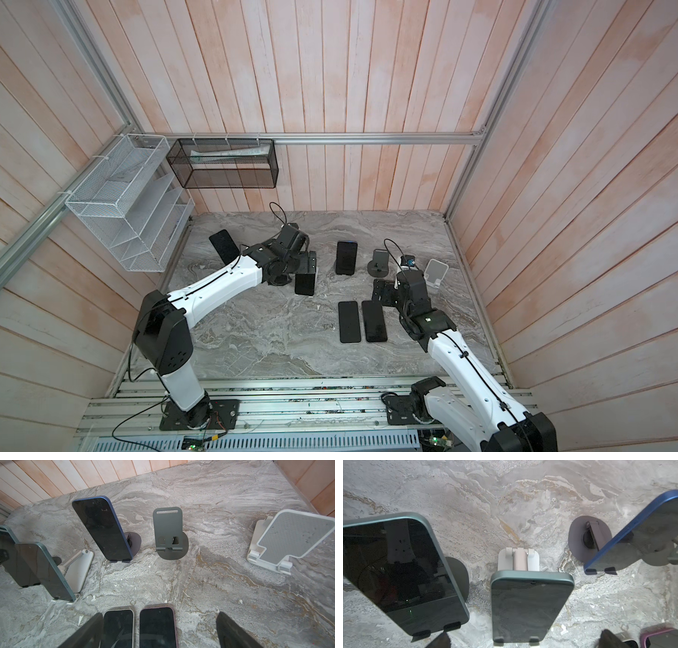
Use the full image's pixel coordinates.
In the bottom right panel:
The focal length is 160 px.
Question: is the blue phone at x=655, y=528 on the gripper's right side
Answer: yes

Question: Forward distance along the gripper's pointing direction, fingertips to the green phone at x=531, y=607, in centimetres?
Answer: 5.0 cm

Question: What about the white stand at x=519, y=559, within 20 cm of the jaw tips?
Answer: yes

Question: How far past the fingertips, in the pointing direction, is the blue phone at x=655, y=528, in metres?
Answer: 0.087 m

